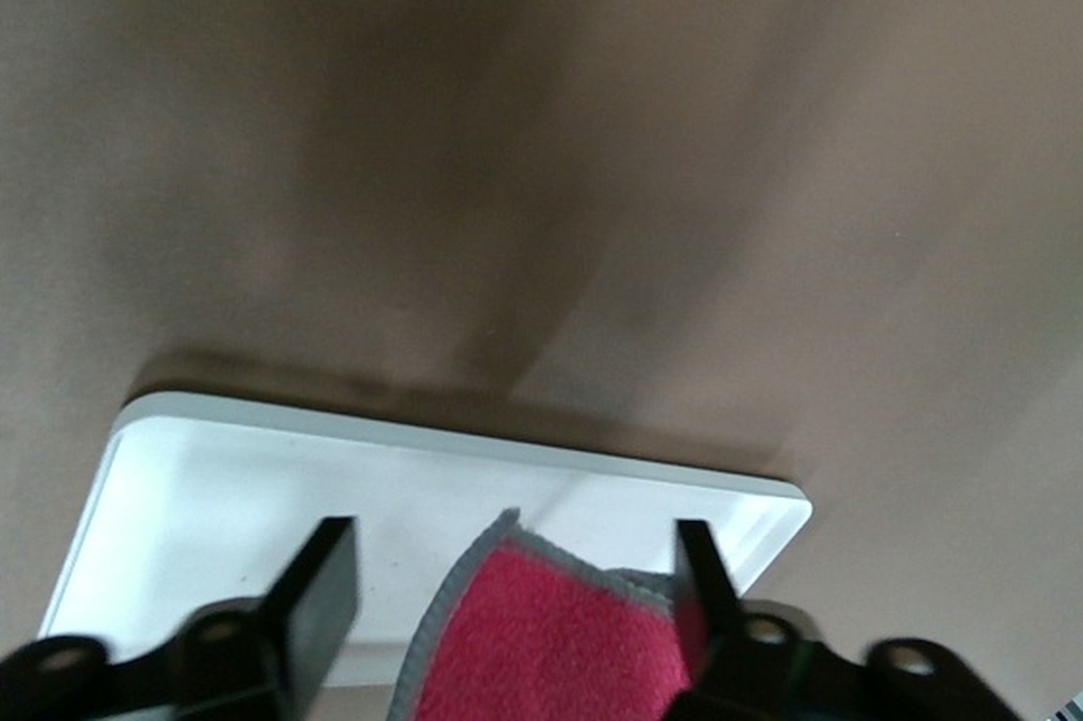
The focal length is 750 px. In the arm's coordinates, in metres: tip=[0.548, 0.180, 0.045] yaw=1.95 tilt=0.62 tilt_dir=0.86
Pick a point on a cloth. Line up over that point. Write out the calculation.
Cloth: at (557, 644)
Going straight down, the gripper lands at: (516, 549)
Gap right in the image ≈ 0.001 m
Gap up in the image ≈ 0.004 m
Image right, in the arm's axes = (cos(yaw), sin(yaw)) = (cos(1.95), sin(1.95)) = (-0.370, 0.929)
Image up, in the arm's axes = (-sin(yaw), cos(yaw)) = (-0.929, -0.370)
Move = gap right × image right + gap up × image up = 0.001 × (-0.370, 0.929) + 0.004 × (-0.929, -0.370) = (-0.004, -0.001) m
New position = tip + move = (0.548, 0.180) + (-0.004, -0.001) = (0.544, 0.179) m
Length of the move = √((-0.004)² + (-0.001)²) = 0.004 m
Lined up to begin with (within 0.02 m)? 0.004 < 0.02, so yes
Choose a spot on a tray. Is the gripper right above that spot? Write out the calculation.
Tray: at (232, 471)
Going straight down, the gripper lands at: (516, 549)
Gap right in the image ≈ -0.061 m
Gap up in the image ≈ -0.001 m
Image right, in the arm's axes = (cos(yaw), sin(yaw)) = (cos(1.95), sin(1.95)) = (-0.370, 0.929)
Image up, in the arm's axes = (-sin(yaw), cos(yaw)) = (-0.929, -0.370)
Move = gap right × image right + gap up × image up = -0.061 × (-0.370, 0.929) + (-0.001) × (-0.929, -0.370) = (0.023, -0.056) m
New position = tip + move = (0.548, 0.180) + (0.023, -0.056) = (0.571, 0.124) m
Length of the move = √(0.023² + (-0.056)²) = 0.061 m
Lined up (within 0.02 m)? 0.061 ≥ 0.02, so no
